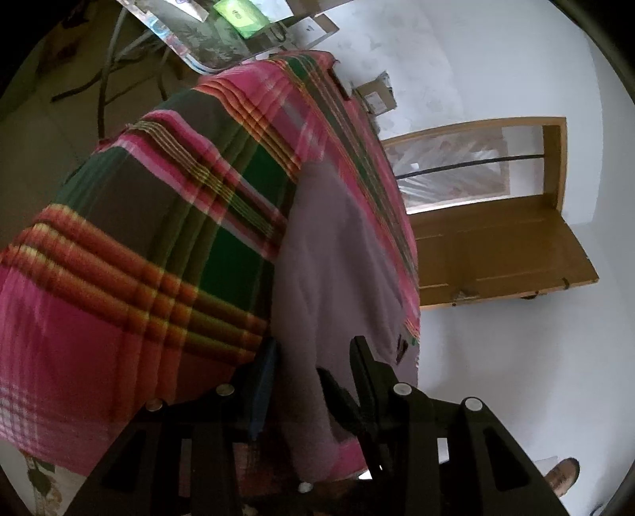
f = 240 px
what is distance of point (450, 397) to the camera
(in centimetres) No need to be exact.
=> 123
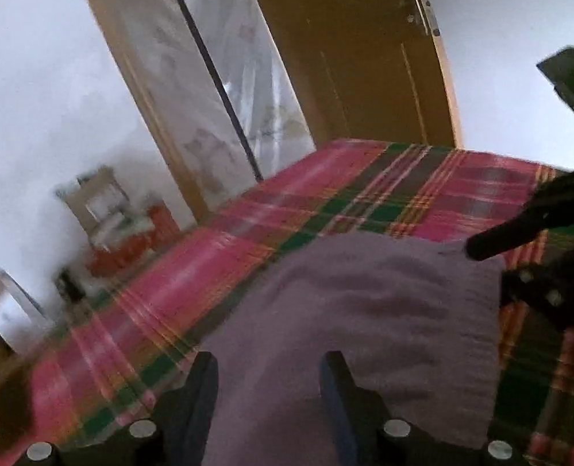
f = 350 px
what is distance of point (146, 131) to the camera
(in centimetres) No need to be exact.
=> 125
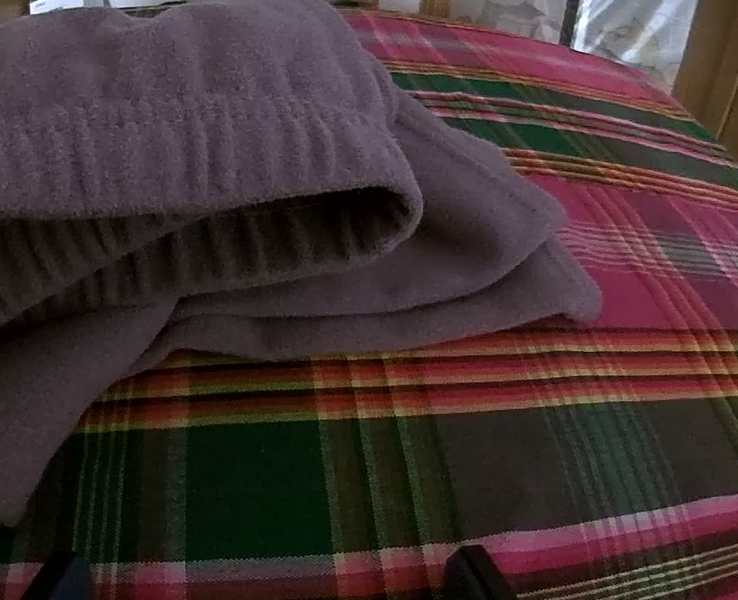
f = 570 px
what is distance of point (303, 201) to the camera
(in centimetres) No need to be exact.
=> 14
